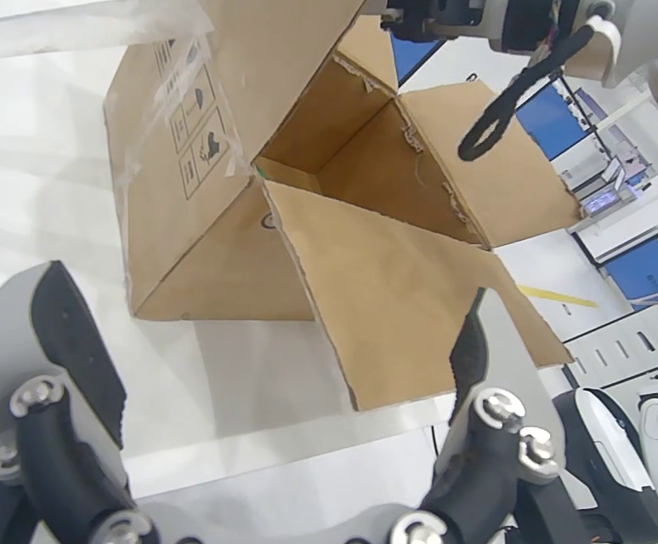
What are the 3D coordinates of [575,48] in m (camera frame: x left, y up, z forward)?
(-0.116, 0.106, 0.200)

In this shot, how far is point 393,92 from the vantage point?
0.509m

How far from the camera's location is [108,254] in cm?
29.8

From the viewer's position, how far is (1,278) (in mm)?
233

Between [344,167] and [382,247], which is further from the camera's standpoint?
[344,167]

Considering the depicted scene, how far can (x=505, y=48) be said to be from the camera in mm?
270

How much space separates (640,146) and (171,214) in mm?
8117

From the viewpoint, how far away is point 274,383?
13.83 inches

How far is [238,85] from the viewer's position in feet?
0.677

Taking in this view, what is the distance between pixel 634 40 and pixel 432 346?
0.193 m

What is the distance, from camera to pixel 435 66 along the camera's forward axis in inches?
126.45

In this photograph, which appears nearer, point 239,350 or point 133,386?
point 133,386

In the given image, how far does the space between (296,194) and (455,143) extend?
0.338 m

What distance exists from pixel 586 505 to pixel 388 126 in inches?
84.34

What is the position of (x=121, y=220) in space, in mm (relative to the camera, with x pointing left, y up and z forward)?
(172, 44, 319)

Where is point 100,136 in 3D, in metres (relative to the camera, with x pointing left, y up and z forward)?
(0.212, 0.127, 0.352)

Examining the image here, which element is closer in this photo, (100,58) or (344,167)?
(100,58)

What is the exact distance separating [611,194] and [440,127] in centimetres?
674.2

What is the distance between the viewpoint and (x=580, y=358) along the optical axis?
2.907 meters

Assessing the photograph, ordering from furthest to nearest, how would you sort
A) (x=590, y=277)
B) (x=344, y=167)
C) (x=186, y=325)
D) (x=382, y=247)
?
(x=590, y=277) > (x=344, y=167) > (x=186, y=325) > (x=382, y=247)

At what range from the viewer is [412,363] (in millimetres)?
206

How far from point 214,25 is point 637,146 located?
805.2cm

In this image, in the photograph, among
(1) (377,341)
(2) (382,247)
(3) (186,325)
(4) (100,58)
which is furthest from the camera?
(4) (100,58)
